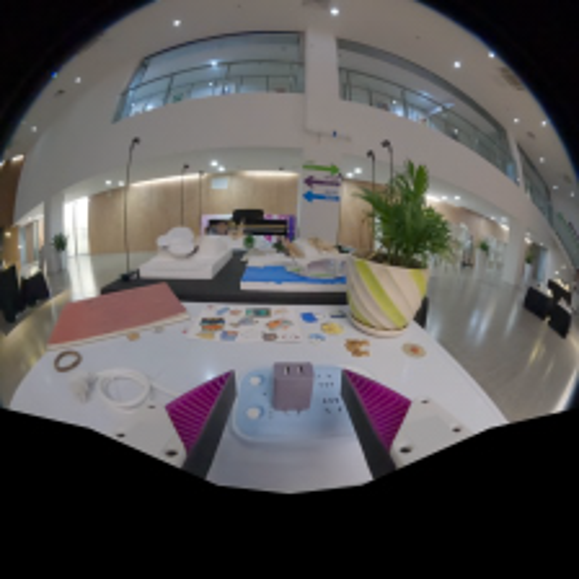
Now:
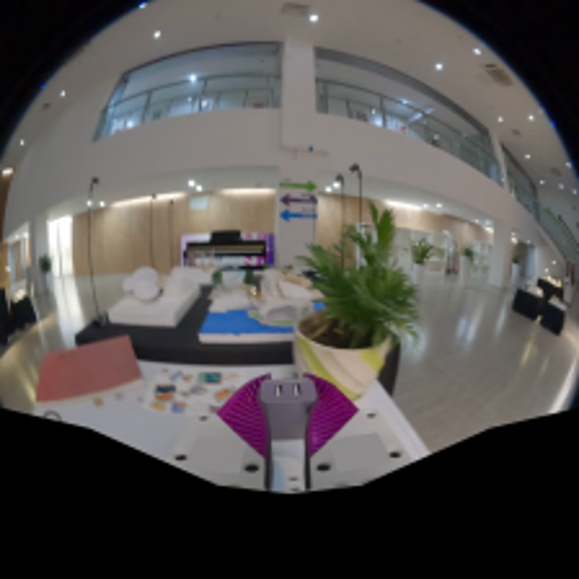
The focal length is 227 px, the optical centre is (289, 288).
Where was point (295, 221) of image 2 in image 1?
[318, 202]
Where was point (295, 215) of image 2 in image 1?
[319, 197]
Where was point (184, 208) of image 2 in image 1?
[205, 188]
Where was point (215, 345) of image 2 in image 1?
[256, 292]
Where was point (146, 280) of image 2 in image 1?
[181, 237]
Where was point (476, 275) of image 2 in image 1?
[491, 270]
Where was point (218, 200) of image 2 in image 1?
[239, 181]
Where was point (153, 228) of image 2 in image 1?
[173, 207]
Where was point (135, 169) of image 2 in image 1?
[158, 148]
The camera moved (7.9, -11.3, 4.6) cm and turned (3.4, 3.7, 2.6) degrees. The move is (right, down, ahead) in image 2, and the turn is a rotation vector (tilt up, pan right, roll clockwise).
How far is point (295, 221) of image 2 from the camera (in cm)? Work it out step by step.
In image 1: (318, 202)
Lens distortion: small
Corrected for the turn = (318, 202) rotated by (-3.4, -3.7, -2.6) degrees = (299, 217)
Disparity in x = 299 − 295 = 4 px, too small to triangulate
Depth ≈ 334.4 cm
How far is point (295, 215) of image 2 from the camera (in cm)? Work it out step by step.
In image 1: (319, 197)
Lens distortion: too large to triangulate
Depth ≈ 332.0 cm
